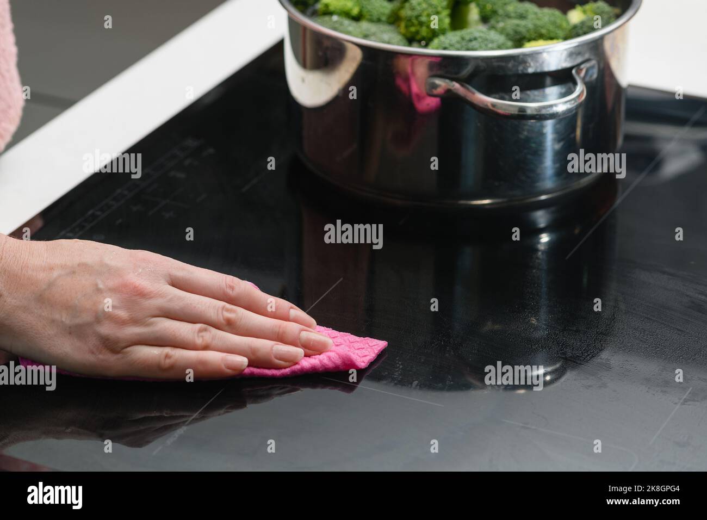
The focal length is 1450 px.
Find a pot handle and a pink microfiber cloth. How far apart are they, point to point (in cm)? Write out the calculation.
Pot handle: pixel (515, 106), depth ~ 84.2 cm
Pink microfiber cloth: pixel (320, 363), depth ~ 78.5 cm
Difference in the image plane ~ 18.3 cm
Depth difference = 84.2 - 78.5 = 5.7 cm
Total distance = sqrt(difference in the image plane**2 + depth difference**2) = sqrt(18.3**2 + 5.7**2) = 19.2 cm
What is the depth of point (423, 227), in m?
0.916
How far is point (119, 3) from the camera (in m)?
1.218
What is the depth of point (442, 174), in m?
0.897
